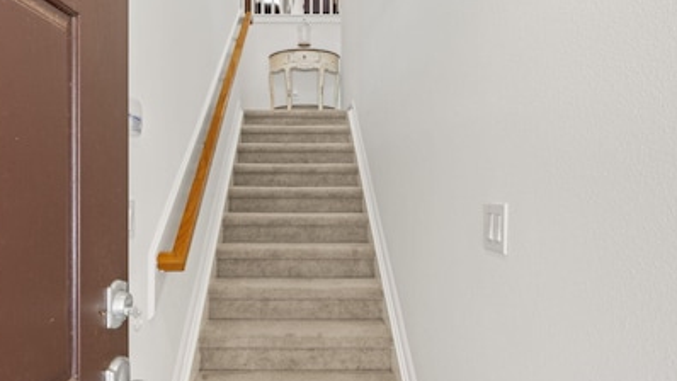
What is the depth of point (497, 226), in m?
1.203
